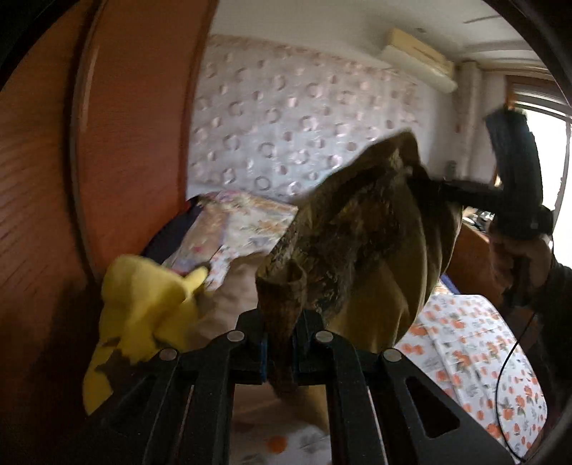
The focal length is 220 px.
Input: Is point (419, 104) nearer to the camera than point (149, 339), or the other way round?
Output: Point (149, 339) and point (419, 104) differ in depth, and the closer of them is point (149, 339).
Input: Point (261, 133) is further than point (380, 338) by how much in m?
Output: In this image, point (261, 133) is behind point (380, 338) by roughly 1.61 meters.
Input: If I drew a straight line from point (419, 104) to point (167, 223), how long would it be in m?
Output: The distance from point (419, 104) to point (167, 223) is 2.36 meters.
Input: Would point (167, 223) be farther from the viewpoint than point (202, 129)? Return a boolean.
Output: False
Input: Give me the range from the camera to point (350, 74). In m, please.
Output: Looking through the camera, point (350, 74) is about 1.48 meters away.
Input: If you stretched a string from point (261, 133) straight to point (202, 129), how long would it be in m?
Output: The estimated distance from point (202, 129) to point (261, 133) is 0.53 meters.
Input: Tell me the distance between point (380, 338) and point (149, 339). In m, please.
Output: The estimated distance from point (149, 339) to point (380, 338) is 0.30 meters.
